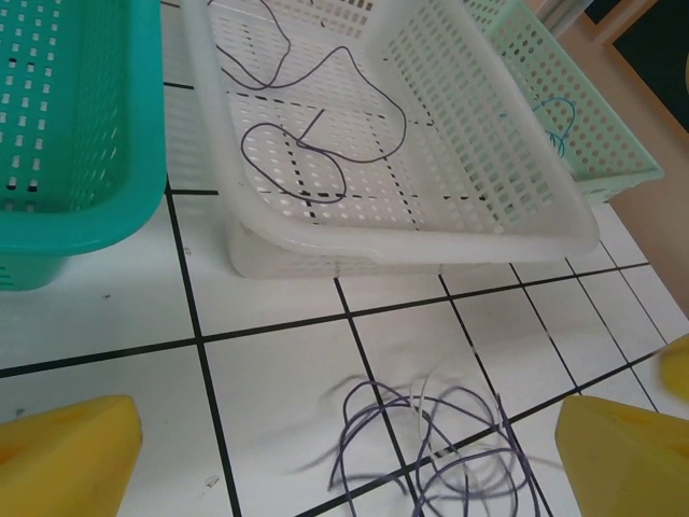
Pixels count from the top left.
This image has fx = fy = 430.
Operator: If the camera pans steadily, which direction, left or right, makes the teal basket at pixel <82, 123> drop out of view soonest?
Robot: Right.
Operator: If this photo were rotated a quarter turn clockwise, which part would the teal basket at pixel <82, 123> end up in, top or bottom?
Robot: Top.
